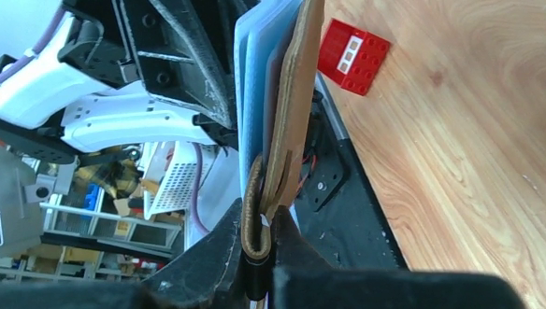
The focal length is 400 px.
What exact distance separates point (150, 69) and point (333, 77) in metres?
0.28

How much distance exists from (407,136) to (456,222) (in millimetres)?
100

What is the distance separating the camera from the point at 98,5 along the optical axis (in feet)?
0.95

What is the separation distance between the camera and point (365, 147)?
421 mm

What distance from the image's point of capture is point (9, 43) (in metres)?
0.70

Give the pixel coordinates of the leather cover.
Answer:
(298, 78)

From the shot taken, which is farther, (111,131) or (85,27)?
(111,131)

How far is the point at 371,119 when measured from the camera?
0.42 m

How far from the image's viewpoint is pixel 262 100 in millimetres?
105

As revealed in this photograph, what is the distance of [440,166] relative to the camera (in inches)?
12.68

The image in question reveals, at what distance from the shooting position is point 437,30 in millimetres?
367

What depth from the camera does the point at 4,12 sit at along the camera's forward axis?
660 millimetres

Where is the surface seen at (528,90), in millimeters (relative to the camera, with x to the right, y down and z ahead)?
(174, -44, 270)

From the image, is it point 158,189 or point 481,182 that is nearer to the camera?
point 481,182

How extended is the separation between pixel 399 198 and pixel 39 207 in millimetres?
821

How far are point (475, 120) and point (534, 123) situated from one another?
0.05 meters

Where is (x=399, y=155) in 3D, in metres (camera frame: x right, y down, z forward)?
(0.118, 0.001, 0.370)

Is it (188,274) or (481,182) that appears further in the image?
(481,182)
